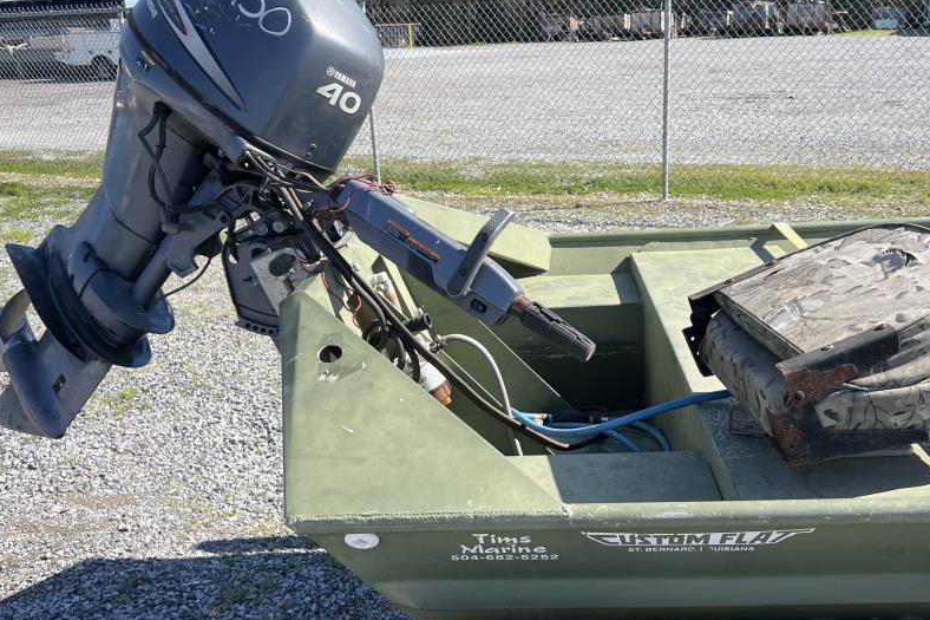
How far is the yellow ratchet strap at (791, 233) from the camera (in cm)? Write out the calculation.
Edges: (774, 221), (804, 249)
True size ≈ 14.1 cm
Size in the image = √((804 − 774)² + (249 − 221)²) = 41 px
Focal length ≈ 910 px
Depth = focal length × true size / size in the image = 910 × 14.1 / 41 = 313.0 cm
